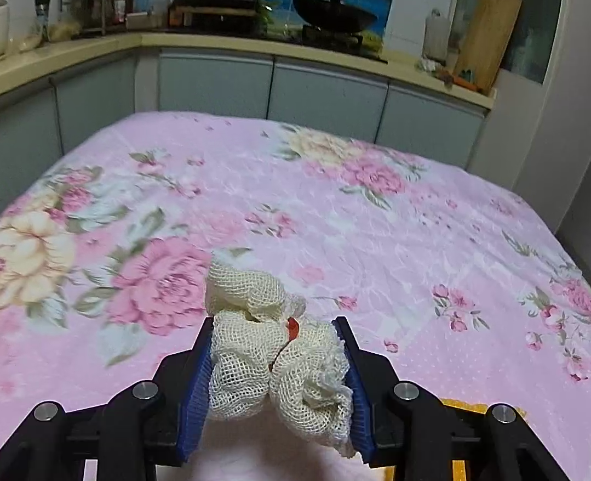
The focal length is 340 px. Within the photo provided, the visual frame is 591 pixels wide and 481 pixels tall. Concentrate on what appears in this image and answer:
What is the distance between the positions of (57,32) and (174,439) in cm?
122.9

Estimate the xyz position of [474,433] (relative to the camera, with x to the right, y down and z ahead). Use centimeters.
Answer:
(4.6, 4.8, 6.6)

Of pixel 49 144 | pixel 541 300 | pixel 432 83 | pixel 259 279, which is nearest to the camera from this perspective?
pixel 259 279

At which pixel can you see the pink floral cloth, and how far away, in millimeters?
(327, 221), 293 millimeters

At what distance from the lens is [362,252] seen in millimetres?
270

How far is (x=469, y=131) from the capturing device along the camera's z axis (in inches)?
40.32

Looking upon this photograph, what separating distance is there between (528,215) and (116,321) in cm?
53.5

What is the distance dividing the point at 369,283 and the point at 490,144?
1019mm

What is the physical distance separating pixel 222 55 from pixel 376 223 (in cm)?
84.9

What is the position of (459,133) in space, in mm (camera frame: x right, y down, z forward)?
(573, -370, 1031)

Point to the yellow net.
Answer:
[460,465]

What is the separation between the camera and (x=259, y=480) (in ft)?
0.399

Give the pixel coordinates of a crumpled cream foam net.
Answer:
(273, 352)

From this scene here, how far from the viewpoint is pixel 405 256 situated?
27.6 cm

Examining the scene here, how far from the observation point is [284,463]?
13.1 cm

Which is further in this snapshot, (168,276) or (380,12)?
(380,12)

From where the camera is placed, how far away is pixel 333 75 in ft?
3.063

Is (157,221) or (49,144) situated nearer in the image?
(157,221)

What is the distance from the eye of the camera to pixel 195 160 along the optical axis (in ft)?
1.084

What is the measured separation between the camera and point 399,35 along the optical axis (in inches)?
51.21
